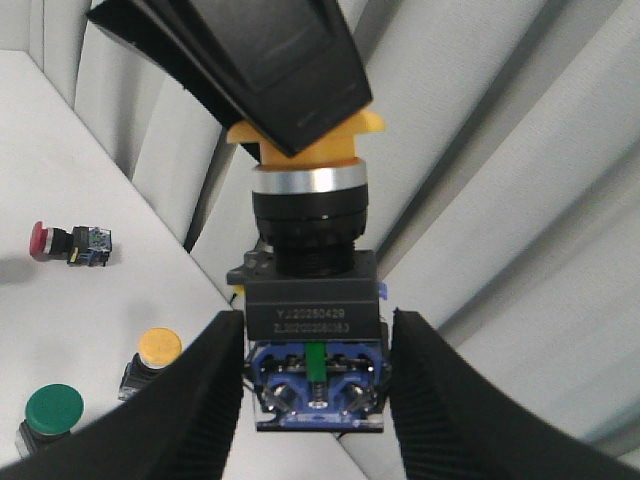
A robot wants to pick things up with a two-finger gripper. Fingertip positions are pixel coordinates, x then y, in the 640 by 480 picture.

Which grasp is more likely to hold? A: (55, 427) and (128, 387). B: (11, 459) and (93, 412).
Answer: B

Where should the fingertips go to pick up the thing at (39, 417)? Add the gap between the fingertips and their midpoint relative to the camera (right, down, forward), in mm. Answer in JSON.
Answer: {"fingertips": [[7, 417], [90, 431]], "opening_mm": 61, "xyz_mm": [-208, 153, 386]}

